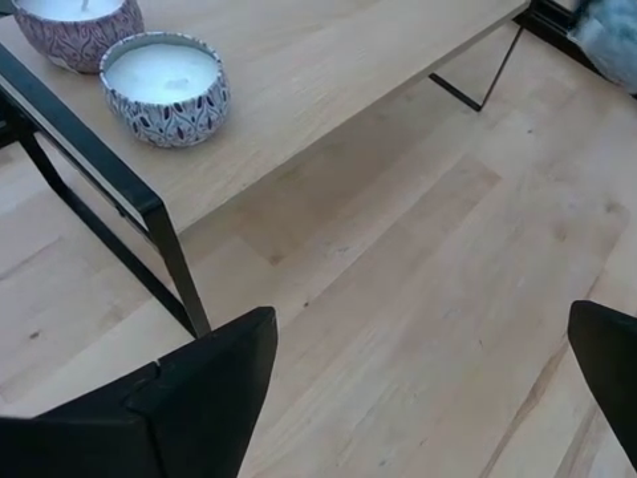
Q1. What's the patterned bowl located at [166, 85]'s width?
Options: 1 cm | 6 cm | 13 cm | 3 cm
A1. 6 cm

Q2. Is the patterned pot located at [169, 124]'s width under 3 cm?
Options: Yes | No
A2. No

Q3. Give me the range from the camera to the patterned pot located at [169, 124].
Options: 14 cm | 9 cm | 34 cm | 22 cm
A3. 22 cm

